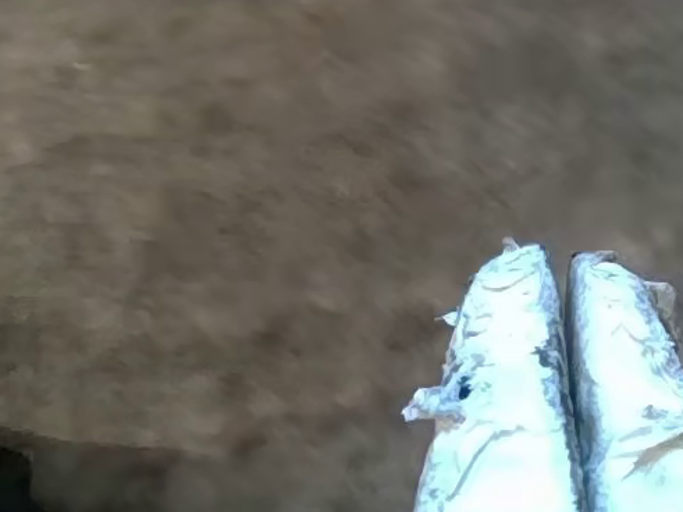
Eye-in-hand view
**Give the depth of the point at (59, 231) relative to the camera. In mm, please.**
579 mm

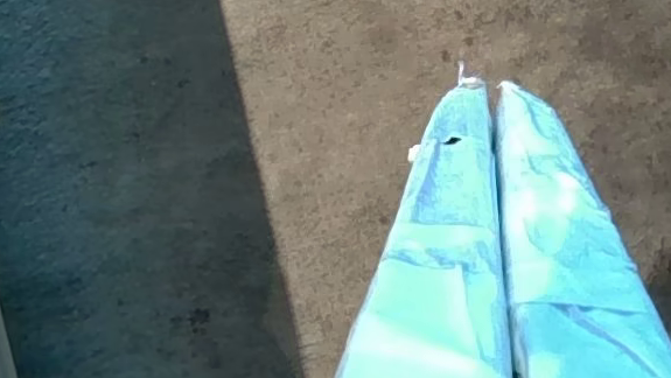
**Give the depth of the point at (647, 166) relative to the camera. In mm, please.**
535 mm

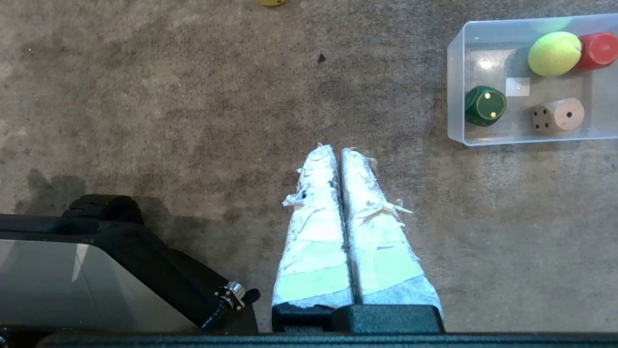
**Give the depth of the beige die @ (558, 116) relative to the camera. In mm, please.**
480 mm

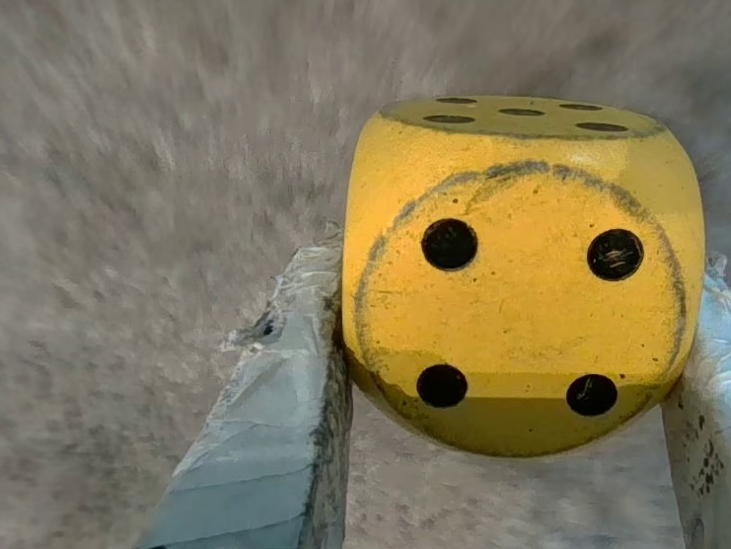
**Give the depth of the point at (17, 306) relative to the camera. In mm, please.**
169 mm

